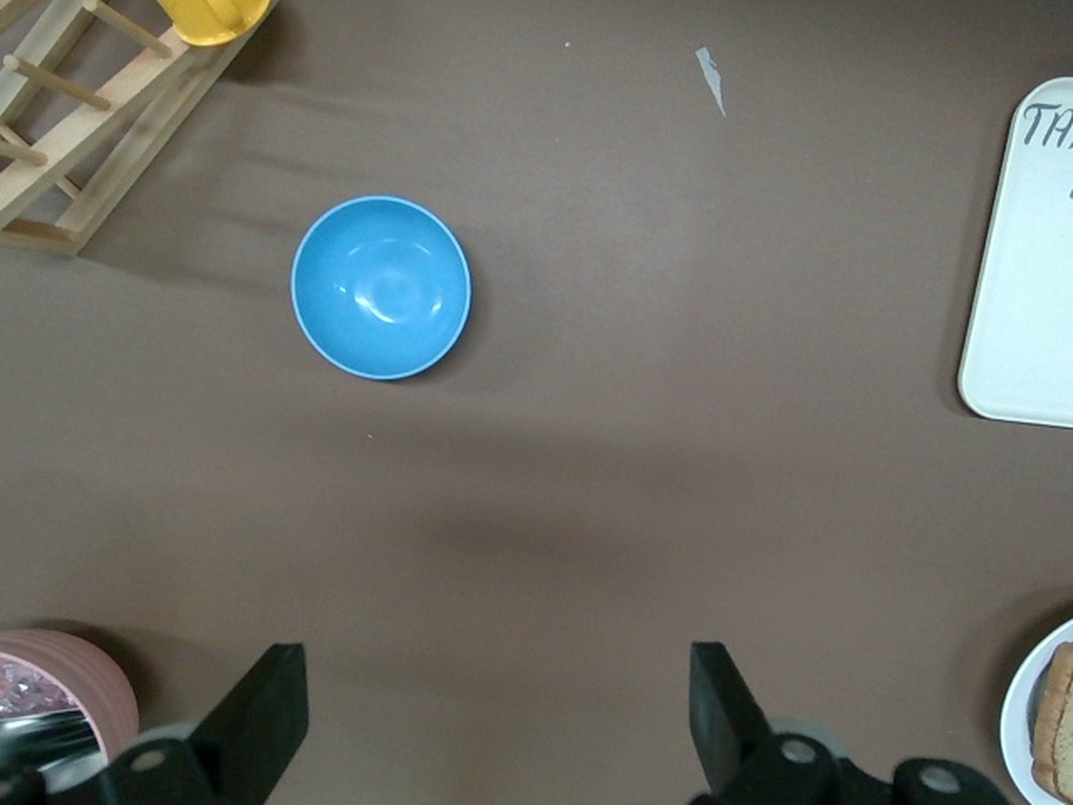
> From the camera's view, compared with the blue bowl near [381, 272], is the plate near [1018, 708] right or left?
right
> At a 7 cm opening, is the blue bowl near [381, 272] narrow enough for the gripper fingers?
nope
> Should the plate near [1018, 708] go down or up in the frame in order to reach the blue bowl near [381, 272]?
up
